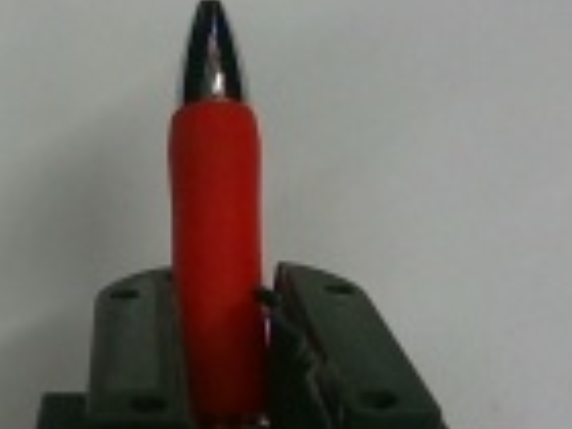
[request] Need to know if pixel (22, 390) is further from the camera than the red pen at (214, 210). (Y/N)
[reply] Y
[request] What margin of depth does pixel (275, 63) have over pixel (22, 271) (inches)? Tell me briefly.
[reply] Something like 0.9 in.
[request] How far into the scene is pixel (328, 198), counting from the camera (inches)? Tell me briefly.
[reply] About 6.0 in from the camera.
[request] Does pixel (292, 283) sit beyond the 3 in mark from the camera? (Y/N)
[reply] Y
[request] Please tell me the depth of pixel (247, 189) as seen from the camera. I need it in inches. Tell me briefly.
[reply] 4.0 in from the camera.
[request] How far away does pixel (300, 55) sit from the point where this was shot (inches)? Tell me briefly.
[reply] 6.5 in.
